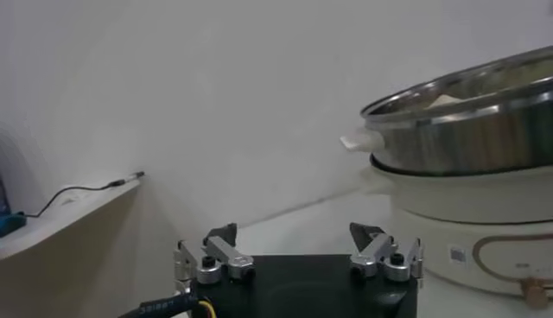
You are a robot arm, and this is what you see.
1. the spot at (282, 199) or the spot at (498, 119) nearer to camera
Answer in a sentence.
Of the spot at (282, 199) and the spot at (498, 119), the camera is closer to the spot at (498, 119).
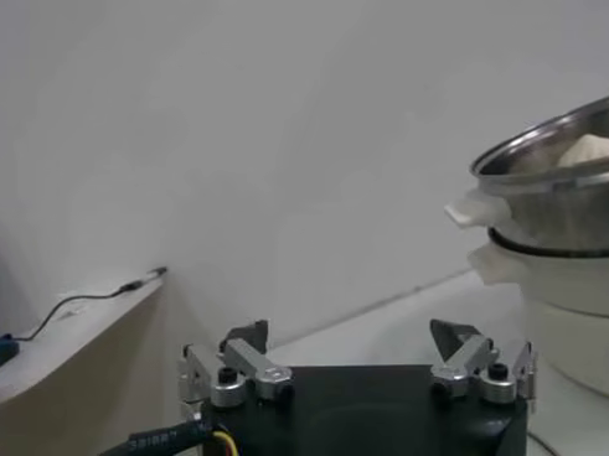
2. the spot at (145, 343) or the spot at (406, 119) nearer to camera
Answer in a sentence.
Of the spot at (145, 343) and the spot at (406, 119), the camera is closer to the spot at (406, 119).
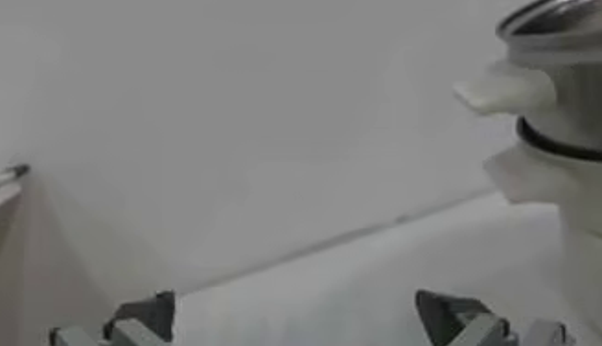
3. the spot at (544, 43) or the spot at (109, 288) nearer to camera
Answer in a sentence.
Of the spot at (544, 43) and the spot at (109, 288), the camera is closer to the spot at (544, 43).
